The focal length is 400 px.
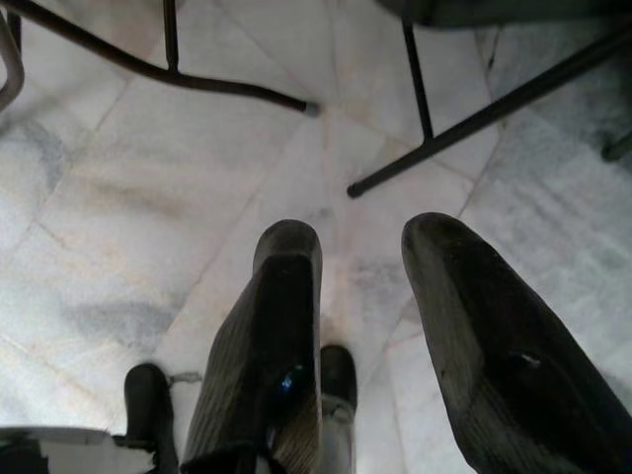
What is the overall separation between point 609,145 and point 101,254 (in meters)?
0.893

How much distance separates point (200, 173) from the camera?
2.297 feet

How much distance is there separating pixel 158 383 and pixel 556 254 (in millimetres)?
686

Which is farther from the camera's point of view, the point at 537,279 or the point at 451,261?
the point at 537,279

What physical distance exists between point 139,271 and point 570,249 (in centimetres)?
72.7

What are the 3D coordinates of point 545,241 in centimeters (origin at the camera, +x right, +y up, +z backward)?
(38.6, -1.3, -66.2)

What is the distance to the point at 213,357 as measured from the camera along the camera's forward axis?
0.070m

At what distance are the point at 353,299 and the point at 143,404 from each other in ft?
1.181

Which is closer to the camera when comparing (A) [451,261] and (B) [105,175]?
(A) [451,261]

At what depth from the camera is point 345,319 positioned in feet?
2.137

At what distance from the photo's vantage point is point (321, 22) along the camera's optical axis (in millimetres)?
737

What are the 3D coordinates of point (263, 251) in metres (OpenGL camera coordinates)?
(-0.012, -0.004, -0.090)

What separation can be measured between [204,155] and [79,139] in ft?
0.785

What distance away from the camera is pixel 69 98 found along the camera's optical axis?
738 millimetres

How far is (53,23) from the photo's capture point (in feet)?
1.500

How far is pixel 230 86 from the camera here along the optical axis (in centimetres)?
61.1

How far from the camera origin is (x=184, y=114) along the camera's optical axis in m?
0.718

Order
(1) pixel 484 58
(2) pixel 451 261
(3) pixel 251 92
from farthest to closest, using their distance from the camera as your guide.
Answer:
1. (1) pixel 484 58
2. (3) pixel 251 92
3. (2) pixel 451 261

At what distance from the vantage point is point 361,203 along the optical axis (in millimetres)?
680

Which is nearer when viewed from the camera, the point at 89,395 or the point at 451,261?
the point at 451,261

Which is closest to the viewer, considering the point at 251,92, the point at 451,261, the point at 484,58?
the point at 451,261

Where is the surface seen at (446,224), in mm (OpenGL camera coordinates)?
(30, 2, -90)

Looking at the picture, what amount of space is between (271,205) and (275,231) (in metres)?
0.595
